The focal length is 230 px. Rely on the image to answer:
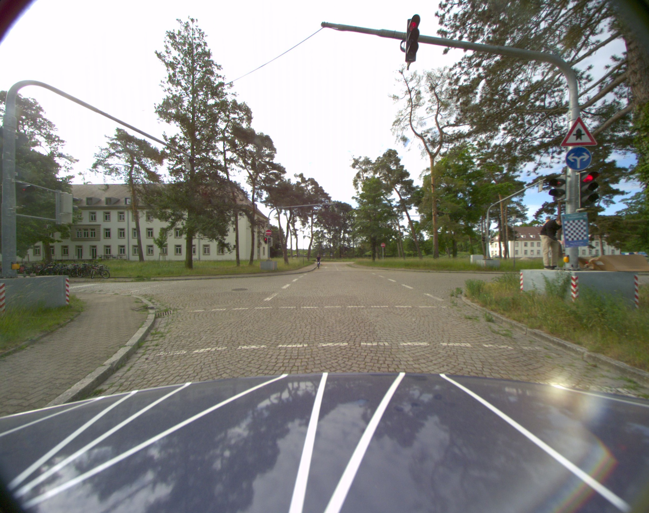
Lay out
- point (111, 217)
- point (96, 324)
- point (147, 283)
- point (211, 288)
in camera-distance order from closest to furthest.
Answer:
point (96, 324)
point (211, 288)
point (147, 283)
point (111, 217)

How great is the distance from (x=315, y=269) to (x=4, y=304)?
24.9 m

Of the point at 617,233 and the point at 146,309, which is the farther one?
the point at 617,233

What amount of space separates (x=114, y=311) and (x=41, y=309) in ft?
5.26

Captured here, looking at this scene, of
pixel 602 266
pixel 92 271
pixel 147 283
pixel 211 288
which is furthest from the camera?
pixel 92 271

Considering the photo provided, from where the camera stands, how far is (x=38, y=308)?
224 inches

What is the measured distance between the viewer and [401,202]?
35.5 meters

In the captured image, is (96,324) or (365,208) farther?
(365,208)

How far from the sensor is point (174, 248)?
46.8 m

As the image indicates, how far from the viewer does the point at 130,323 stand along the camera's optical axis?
604cm

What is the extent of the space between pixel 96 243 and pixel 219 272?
45855mm

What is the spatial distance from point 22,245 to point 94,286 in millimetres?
12733

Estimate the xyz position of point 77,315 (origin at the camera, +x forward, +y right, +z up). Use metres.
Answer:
(6.39, -6.95, -1.59)

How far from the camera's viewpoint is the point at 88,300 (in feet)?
30.7

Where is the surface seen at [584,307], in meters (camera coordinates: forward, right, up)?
(4.16, 4.73, -0.88)

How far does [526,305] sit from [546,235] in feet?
7.56

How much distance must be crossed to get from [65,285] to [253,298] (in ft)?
17.4

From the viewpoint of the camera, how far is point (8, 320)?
15.2 feet

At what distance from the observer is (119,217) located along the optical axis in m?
47.0

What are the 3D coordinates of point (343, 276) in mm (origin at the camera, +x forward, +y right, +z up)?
(18555, 1465, -1406)

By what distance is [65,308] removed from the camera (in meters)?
6.41

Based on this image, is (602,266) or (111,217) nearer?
(602,266)

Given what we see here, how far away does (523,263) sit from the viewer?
23.1m
